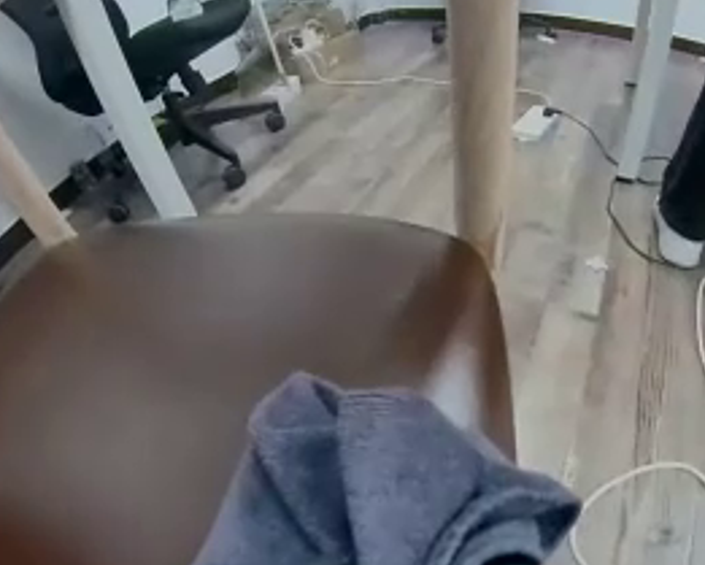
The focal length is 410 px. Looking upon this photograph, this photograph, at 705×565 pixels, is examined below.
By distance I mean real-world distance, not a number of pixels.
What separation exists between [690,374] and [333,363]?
2.216 ft

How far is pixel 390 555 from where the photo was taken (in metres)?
0.07

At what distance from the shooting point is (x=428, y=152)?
1169mm

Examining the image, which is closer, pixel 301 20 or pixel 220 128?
pixel 220 128

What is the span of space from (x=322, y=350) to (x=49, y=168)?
1.71 m

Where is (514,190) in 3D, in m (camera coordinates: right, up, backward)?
(0.392, 0.237, -0.964)

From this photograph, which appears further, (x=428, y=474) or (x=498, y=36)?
(x=498, y=36)

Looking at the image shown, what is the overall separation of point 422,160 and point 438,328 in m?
1.04

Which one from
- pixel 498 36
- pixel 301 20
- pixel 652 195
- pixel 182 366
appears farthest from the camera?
pixel 301 20

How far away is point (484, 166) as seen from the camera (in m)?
0.18

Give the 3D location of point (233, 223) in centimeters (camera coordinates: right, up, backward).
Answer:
(-7.4, 3.8, -25.8)

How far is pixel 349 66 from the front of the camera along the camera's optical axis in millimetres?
1964

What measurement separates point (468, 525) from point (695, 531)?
0.57m

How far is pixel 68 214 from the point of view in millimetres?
1397

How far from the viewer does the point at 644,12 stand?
1274mm

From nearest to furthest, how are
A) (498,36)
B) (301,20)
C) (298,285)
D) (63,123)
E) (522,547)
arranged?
(522,547) → (498,36) → (298,285) → (63,123) → (301,20)

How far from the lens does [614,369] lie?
56.5 cm

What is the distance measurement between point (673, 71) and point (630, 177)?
1318 mm

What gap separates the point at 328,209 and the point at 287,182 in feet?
0.71

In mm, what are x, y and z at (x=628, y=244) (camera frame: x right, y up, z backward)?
(582, 102, -764)

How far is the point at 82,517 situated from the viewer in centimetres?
13.8

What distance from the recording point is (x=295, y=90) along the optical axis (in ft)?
5.64

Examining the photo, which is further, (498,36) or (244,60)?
(244,60)
